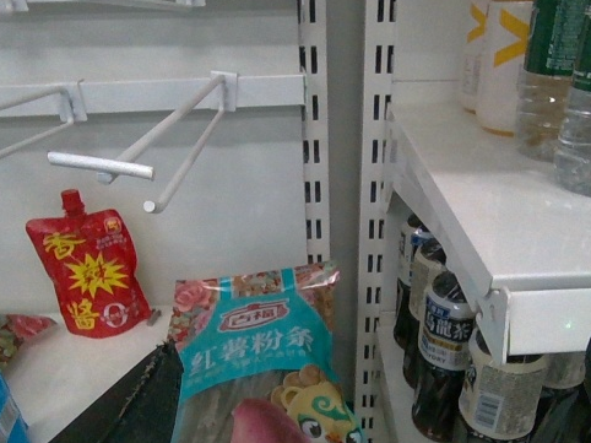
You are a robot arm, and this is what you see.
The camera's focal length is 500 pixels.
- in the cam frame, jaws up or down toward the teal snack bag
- Down.
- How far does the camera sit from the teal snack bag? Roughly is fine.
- About 39cm.
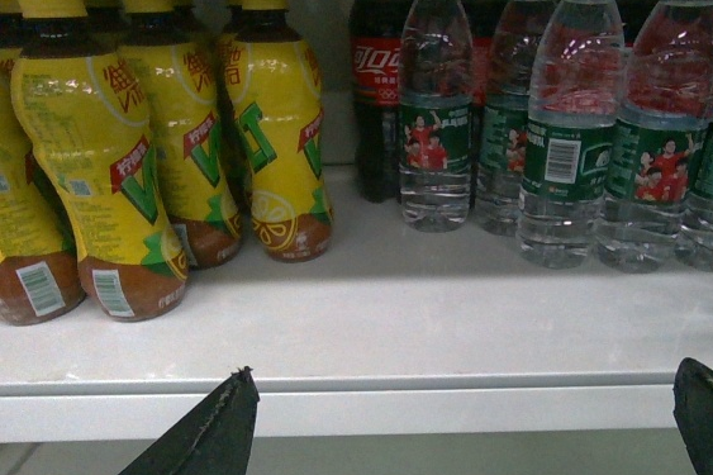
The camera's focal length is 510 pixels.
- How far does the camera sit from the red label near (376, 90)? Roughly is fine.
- About 45cm.
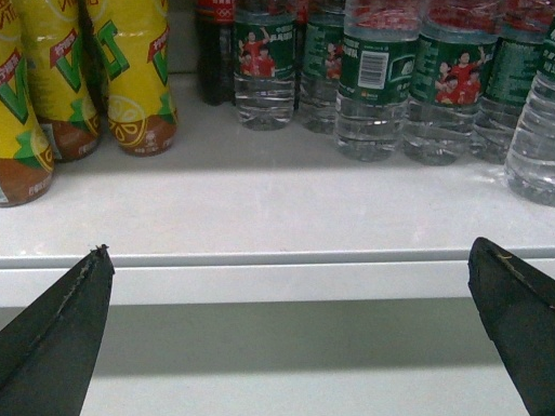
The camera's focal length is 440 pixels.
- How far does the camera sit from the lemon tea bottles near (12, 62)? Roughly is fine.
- About 30cm.
